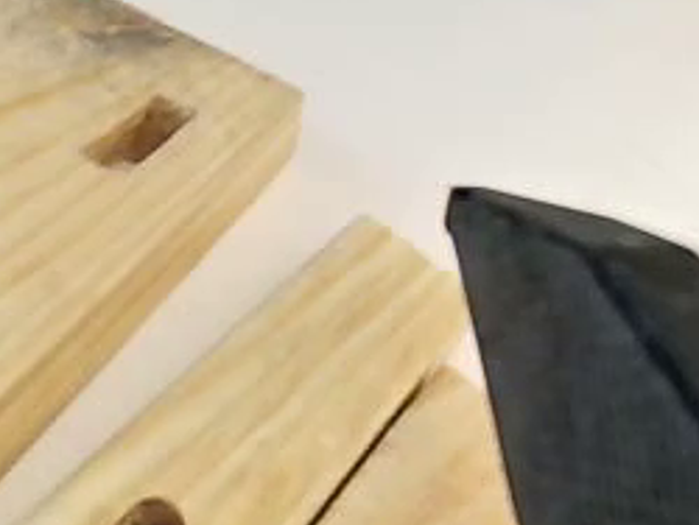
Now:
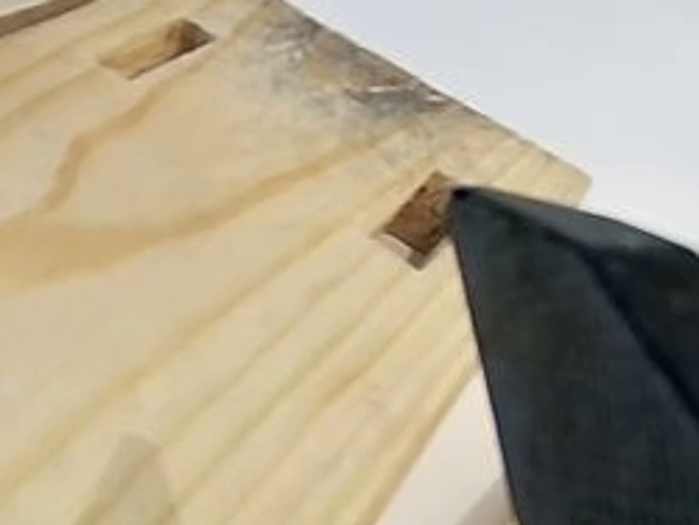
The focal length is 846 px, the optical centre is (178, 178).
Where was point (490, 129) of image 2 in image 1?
[215, 57]
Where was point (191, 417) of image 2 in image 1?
out of view
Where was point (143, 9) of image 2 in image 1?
out of view
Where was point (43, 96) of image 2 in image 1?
out of view
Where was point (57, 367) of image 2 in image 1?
out of view
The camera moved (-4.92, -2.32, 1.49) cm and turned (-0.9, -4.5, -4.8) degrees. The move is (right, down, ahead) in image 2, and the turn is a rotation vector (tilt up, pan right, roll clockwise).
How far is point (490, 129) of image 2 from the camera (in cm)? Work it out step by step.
In image 1: (215, 57)
Lens distortion: small
Corrected for the turn = (215, 57) rotated by (0.9, 4.5, 4.8) degrees = (293, 49)
Disparity in x = 293 - 490 = -197 px
Pixels from centre = 293 - 178 = 115 px
Depth = (focal length * move right - pixels from centre * move ahead) / disparity = (846 * (-4.92) - 115 * 1.49) / (-197) = (-4162.32 - 171.35) / (-197) = -4333.67 / (-197) = 22.0 cm
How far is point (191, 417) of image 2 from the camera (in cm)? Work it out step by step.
In image 1: out of view, so can't triangulate
Depth ~ 14.5 cm
